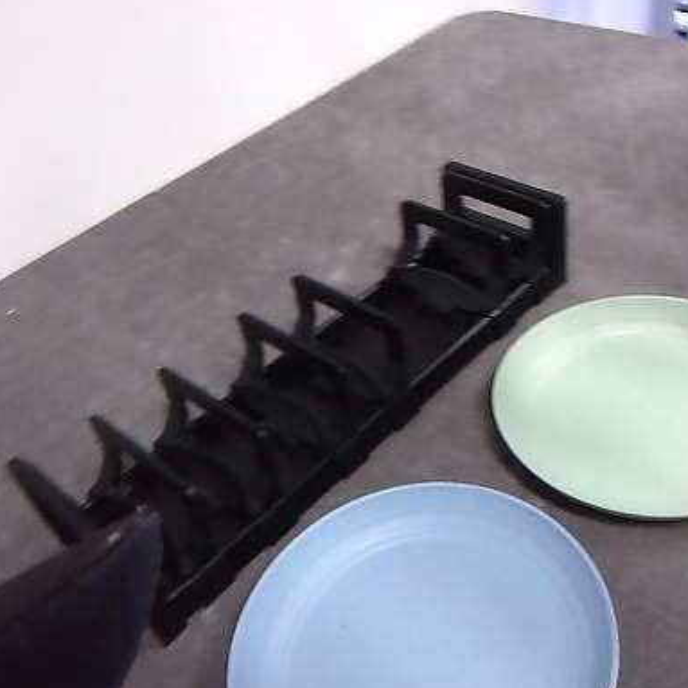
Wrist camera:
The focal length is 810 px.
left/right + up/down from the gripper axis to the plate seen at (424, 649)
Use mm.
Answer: left: 6 mm, down: 221 mm
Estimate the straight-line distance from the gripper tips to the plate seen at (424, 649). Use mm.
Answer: 326 mm
